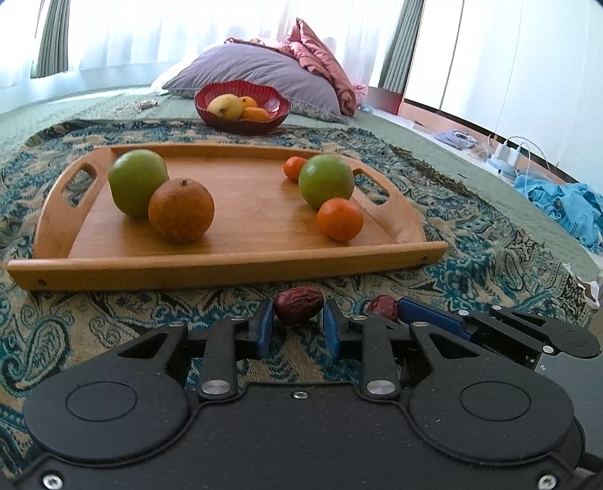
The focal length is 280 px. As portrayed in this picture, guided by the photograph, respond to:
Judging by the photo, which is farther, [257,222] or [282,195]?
[282,195]

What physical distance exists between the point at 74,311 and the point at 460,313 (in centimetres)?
24.6

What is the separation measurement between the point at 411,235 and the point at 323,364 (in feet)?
0.549

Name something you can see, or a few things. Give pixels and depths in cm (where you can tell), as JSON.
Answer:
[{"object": "red bowl", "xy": [241, 126], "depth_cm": 52.1}, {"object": "wrinkled dark red date", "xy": [299, 304], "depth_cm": 15.0}, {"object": "purple pillow", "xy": [256, 72], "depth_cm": 86.9}, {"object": "patterned blanket", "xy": [490, 241]}, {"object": "wooden tray", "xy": [226, 270], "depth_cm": 17.5}]

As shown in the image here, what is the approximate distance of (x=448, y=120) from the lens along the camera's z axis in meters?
1.279

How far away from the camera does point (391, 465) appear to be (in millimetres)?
36

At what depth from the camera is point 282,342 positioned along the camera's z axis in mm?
157

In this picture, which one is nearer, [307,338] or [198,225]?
[307,338]

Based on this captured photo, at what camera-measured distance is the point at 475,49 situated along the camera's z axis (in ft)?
3.229

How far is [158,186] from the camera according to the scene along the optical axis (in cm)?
20.1

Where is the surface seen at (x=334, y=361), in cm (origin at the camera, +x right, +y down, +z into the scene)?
(2.0, 7.2, 15.1)

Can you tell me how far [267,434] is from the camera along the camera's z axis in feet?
0.150

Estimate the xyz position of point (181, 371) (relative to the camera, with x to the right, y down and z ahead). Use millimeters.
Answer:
(-39, 43, 78)

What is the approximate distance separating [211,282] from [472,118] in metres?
1.463

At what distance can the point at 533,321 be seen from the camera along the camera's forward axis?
0.418 ft

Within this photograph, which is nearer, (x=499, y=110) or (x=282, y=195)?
(x=282, y=195)

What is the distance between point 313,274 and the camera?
20.5 cm

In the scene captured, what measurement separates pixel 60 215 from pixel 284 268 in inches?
7.62
